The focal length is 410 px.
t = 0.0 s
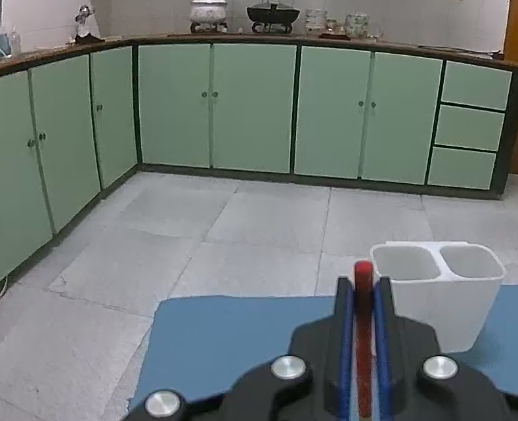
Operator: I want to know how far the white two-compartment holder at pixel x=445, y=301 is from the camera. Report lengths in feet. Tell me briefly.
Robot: Somewhere near 1.3ft.
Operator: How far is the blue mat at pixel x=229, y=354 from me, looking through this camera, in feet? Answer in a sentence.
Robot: That's 1.5ft.
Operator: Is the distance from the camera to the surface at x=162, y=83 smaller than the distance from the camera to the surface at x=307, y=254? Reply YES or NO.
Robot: NO.
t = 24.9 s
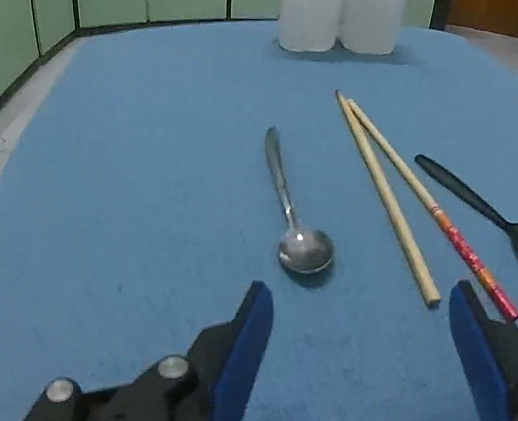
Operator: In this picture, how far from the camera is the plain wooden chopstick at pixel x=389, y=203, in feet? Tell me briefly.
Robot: Looks like 0.8ft.
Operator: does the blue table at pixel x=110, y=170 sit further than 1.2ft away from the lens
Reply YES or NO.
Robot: NO.
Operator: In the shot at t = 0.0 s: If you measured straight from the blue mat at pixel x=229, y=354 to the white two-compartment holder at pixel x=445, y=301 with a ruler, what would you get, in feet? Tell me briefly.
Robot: Around 0.9ft, point to point.
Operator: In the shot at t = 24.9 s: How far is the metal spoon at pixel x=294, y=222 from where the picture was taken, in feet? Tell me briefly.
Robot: 0.8ft, roughly.
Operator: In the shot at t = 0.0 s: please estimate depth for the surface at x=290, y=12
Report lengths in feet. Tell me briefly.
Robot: Close to 6.9ft.
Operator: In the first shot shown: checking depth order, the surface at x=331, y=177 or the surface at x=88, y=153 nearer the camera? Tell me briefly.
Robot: The surface at x=88, y=153, I think.
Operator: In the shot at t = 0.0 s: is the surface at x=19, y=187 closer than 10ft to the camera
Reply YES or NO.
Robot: YES.
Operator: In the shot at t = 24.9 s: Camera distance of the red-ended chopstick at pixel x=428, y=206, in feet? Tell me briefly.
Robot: Depth: 0.8ft.
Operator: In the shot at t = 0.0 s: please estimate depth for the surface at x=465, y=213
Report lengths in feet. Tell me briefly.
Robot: 6.3ft, roughly.
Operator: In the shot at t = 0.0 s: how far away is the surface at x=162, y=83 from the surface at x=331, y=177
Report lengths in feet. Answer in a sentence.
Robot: I get 3.7ft.
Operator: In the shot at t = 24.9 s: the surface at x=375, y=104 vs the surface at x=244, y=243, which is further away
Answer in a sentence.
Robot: It's the surface at x=375, y=104.
